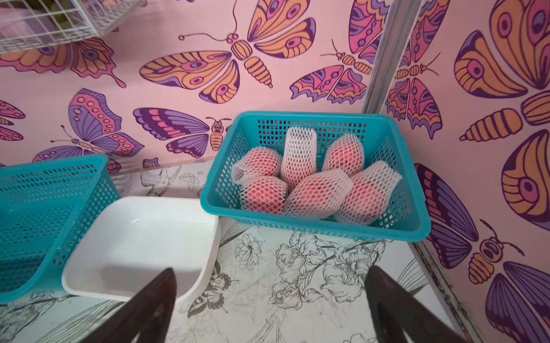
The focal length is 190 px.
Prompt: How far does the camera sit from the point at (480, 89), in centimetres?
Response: 25.4cm from the camera.

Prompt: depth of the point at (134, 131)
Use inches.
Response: The depth is 18.9in.

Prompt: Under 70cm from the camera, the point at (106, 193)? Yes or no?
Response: yes

